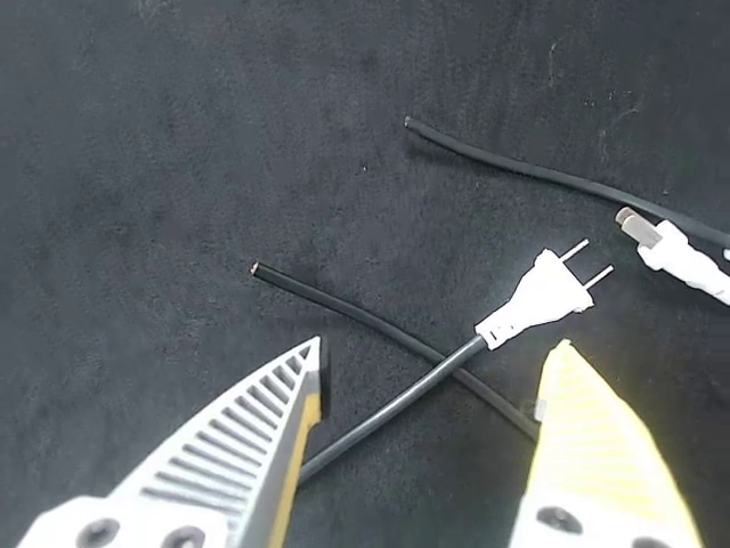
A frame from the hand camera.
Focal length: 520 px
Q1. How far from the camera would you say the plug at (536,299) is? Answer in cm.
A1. 17.9 centimeters

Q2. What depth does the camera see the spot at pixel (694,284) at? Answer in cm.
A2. 18.2 centimeters

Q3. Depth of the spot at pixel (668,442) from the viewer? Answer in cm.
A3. 17.5 centimeters

